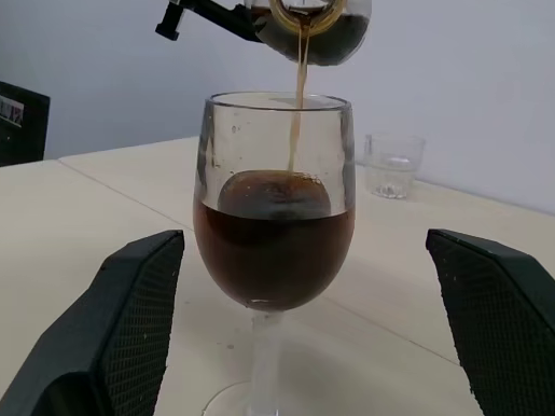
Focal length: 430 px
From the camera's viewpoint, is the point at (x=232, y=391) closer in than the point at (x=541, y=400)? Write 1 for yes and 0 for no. 0
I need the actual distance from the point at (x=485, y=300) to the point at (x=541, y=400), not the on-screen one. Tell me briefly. Close to 18 mm.
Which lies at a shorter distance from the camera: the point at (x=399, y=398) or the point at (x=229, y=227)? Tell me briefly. Going with the point at (x=229, y=227).
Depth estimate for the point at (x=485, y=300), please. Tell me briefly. About 79 mm from the camera.
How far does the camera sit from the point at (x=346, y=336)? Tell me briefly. 319 mm.
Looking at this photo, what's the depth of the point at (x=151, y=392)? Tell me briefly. Depth: 78 mm.
